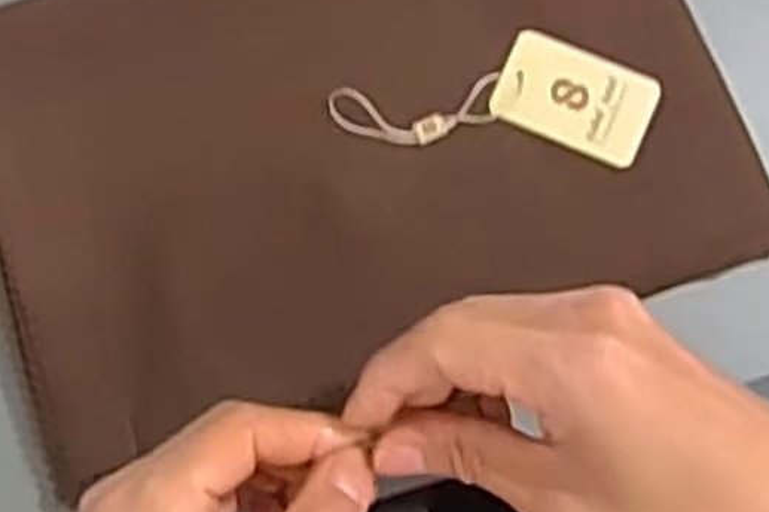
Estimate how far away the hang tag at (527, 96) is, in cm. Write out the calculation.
Edge pixels: (331, 91), (650, 127)
Actual size: about 13.7 cm
Size in the image = sqrt((650 - 331)^2 + (127 - 91)^2) = 321 px
Focal length: about 1140 px
Distance = focal length * actual size / size in the image = 1140 * 13.7 / 321 = 48.7 cm
